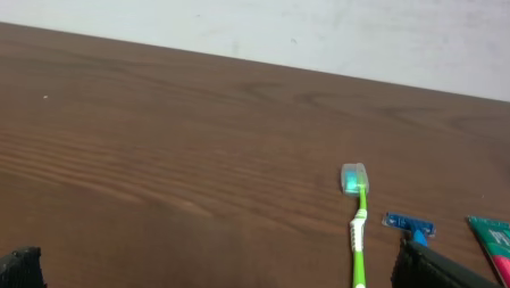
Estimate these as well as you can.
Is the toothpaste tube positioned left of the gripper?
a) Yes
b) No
b) No
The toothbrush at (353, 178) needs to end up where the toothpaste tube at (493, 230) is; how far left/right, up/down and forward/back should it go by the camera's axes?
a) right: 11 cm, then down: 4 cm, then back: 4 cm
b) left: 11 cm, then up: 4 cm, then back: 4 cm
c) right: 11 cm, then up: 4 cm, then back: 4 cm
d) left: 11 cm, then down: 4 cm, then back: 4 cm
a) right: 11 cm, then down: 4 cm, then back: 4 cm
